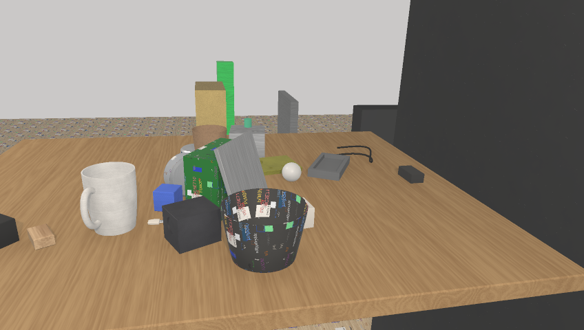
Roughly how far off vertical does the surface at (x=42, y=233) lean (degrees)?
89
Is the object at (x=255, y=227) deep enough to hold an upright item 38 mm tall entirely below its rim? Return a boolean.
True
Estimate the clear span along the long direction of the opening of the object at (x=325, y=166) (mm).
120
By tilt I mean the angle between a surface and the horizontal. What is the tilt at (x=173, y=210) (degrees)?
0
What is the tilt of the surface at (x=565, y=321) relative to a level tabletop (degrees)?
90
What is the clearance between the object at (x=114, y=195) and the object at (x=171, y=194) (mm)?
40
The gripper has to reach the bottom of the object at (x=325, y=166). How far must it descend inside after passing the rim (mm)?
10
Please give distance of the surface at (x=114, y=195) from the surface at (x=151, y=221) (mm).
89
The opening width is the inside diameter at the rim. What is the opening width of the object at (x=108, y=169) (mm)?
76
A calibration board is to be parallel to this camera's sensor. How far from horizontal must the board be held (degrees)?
71
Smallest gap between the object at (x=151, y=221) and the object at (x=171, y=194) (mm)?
36
